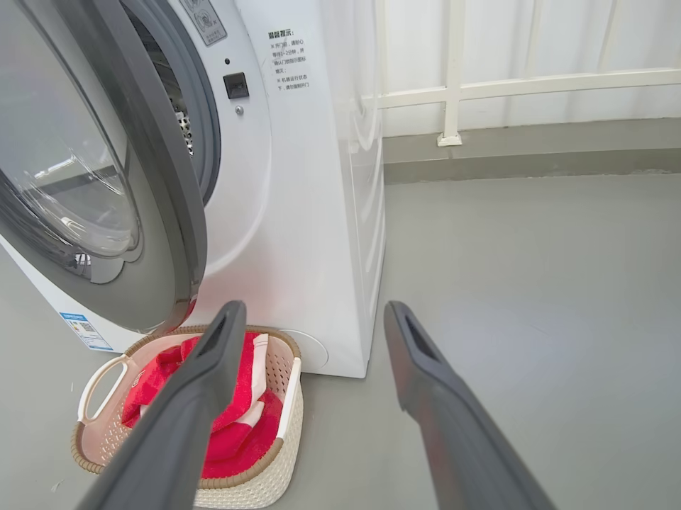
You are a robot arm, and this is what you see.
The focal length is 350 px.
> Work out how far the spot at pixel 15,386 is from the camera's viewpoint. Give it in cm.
roughly 67.3 cm
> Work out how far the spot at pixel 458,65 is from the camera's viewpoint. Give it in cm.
roughly 115.8 cm
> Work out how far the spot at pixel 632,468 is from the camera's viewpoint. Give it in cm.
roughly 45.9 cm
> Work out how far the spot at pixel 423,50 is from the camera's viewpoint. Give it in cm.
roughly 118.8 cm
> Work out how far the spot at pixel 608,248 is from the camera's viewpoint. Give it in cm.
roughly 83.8 cm
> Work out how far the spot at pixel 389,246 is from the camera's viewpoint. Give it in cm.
roughly 94.1 cm
